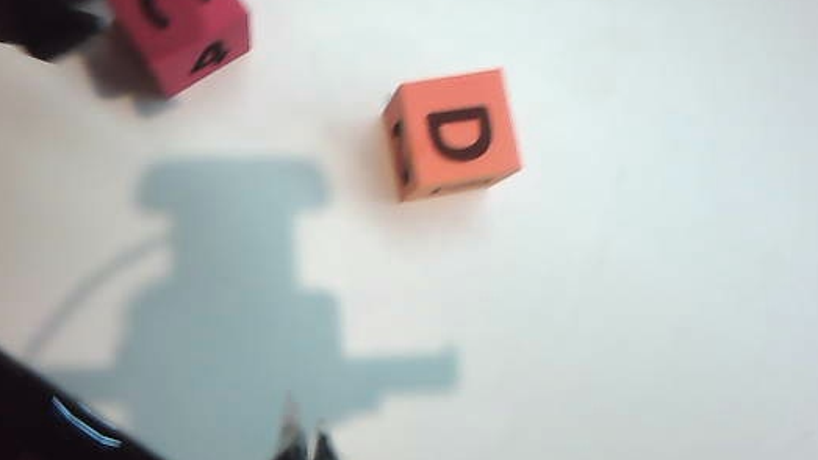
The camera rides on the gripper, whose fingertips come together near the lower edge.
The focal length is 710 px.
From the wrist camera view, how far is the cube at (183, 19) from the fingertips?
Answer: 263 mm.
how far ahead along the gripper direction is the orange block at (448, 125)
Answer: 234 mm.
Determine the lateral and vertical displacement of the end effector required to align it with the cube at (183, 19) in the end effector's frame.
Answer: Left by 83 mm, down by 27 mm.
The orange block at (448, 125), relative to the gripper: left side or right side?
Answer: Right.
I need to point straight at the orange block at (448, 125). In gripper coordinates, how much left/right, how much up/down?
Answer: Right by 38 mm, down by 73 mm.
